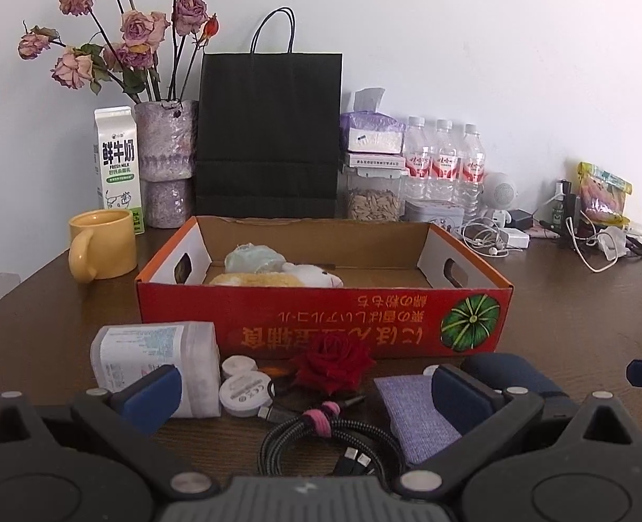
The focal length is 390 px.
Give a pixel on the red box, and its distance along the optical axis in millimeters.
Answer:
(326, 312), 312 millimeters

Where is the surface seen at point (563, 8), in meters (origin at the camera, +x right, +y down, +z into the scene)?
(0.602, -0.622, 0.680)

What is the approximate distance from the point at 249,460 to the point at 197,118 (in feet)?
1.993

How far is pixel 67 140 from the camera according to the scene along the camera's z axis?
0.724m

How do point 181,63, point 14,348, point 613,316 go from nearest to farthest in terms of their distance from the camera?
point 14,348
point 613,316
point 181,63

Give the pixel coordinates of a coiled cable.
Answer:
[328,439]

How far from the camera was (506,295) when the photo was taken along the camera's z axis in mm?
325

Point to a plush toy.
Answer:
(278, 278)

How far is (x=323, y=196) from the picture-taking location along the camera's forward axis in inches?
27.34

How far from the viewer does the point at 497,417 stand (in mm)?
80

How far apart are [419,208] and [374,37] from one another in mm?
367

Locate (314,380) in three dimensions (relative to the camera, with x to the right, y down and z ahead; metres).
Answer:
(-0.005, 0.085, 0.272)

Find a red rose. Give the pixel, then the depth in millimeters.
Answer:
(334, 365), 271 millimeters

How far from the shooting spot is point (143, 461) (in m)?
0.062

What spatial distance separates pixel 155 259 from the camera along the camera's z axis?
1.142 ft

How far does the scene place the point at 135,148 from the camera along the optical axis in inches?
24.11

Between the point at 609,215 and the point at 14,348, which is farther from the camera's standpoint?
the point at 609,215

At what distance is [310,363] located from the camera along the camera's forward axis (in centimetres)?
27.8

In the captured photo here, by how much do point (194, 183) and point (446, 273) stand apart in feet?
1.586

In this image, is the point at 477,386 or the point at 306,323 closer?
the point at 477,386

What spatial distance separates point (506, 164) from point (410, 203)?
29.1 centimetres
